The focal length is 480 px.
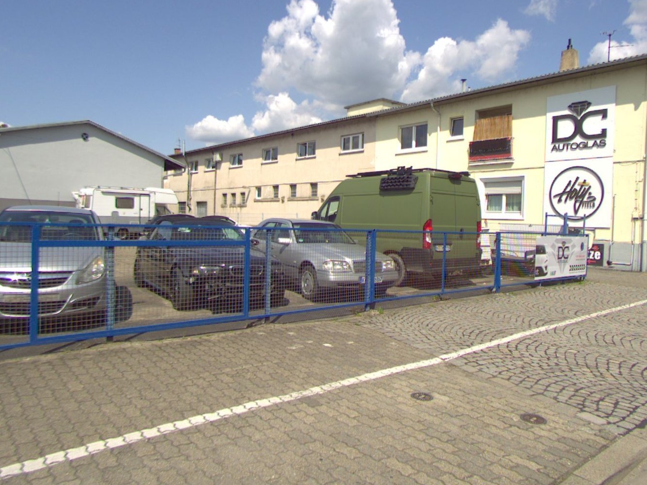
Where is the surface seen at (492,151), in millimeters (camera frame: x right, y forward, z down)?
(7398, 21117, -3854)

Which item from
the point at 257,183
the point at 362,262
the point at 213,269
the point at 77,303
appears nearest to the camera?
the point at 77,303

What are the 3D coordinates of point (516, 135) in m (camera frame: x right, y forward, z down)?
(8.16, 20.44, -4.36)

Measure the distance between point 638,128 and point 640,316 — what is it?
11835 millimetres

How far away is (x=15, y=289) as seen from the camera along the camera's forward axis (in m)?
5.20

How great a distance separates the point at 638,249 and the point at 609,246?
0.95 meters

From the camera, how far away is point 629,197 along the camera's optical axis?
1734cm

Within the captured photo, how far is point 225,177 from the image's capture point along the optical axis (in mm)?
39020

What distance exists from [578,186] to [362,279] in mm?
14168

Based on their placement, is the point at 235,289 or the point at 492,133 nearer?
the point at 235,289

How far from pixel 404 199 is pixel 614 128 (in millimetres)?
11650

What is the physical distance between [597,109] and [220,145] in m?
27.5

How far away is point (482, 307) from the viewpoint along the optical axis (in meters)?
8.44

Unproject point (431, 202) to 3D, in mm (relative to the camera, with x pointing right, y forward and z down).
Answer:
(2265, 10141, -809)

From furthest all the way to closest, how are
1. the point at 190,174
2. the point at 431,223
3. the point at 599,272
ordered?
the point at 190,174
the point at 599,272
the point at 431,223

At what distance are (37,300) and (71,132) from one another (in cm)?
3021

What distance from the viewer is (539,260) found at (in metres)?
11.4

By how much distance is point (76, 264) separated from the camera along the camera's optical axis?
567 cm

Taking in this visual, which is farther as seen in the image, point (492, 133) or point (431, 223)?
point (492, 133)

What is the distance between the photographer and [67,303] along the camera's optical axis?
5.47 m

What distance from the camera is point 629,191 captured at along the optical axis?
17309 millimetres

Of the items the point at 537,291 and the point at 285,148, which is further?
the point at 285,148

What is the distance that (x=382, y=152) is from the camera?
1032 inches
